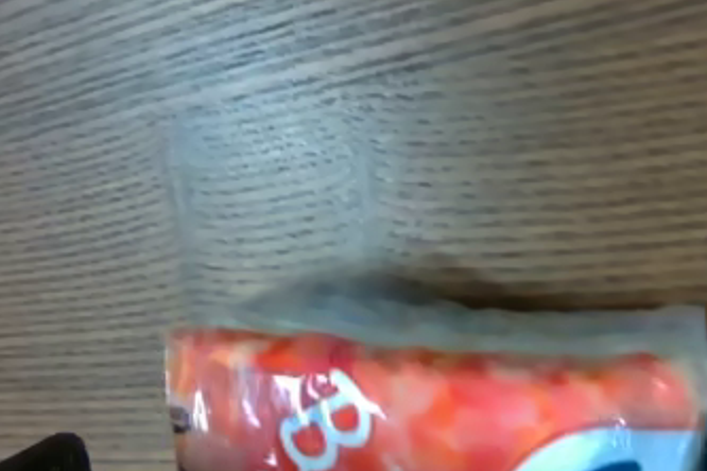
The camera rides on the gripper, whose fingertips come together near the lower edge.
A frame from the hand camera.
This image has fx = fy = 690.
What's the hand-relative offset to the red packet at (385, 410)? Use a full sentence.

Expressed in the hand's own frame, the displacement to the red packet at (385, 410) is 0.004 m left, 0.017 m up and 0.008 m back.

